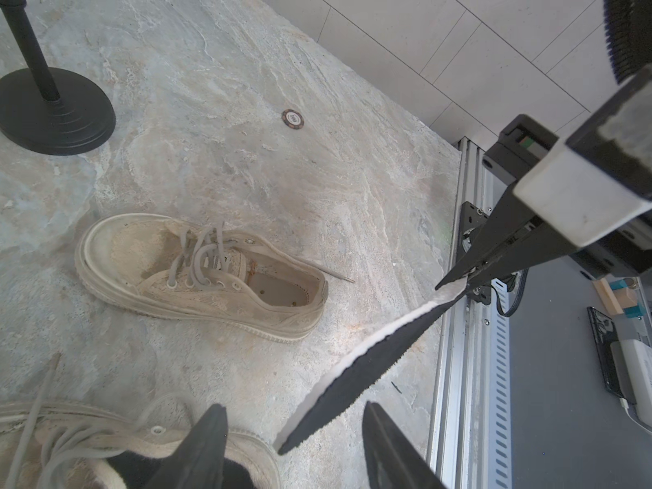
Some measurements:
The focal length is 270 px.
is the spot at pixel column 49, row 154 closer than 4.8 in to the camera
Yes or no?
no
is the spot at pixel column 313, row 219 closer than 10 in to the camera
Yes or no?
no
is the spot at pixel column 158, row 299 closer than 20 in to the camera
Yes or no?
yes
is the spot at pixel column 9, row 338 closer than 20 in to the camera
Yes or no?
yes
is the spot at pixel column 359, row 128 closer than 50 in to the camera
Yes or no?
yes
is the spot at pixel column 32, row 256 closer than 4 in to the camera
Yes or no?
no
